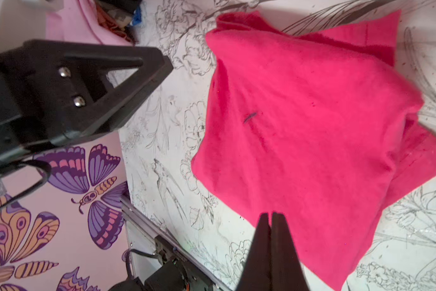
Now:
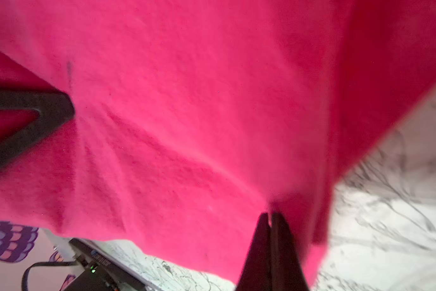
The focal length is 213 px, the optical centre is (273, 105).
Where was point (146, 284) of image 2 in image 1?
[214, 283]
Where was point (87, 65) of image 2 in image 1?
[268, 123]
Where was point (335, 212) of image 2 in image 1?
[384, 219]
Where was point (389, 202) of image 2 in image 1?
[415, 212]
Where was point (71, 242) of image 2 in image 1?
[156, 238]
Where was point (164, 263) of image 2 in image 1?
[242, 260]
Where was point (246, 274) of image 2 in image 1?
on the gripper
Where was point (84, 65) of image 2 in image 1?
[266, 123]
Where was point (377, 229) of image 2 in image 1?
[409, 230]
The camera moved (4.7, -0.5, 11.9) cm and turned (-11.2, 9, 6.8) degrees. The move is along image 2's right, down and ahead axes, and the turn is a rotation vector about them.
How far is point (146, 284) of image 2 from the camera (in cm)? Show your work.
In image 1: (214, 283)
Lens distortion: small, but non-square pixels can throw off triangulation
Depth ≈ 32.2 cm
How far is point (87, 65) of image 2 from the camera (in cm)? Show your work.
In image 1: (268, 123)
Lens distortion: small
Corrected for the turn = (268, 123) rotated by (11.2, -9, -6.8) degrees = (234, 84)
Shift in x = 234 − 87 = 147 px
Pixels from centre = 234 − 273 = -39 px
Depth = (focal length × move right − pixels from centre × move ahead) ÷ shift = (213 × 4.7 − (-39) × 11.9) ÷ 147 = (1001.1 − (-464.1)) ÷ 147 = 1465.2 ÷ 147 = 10.0 cm
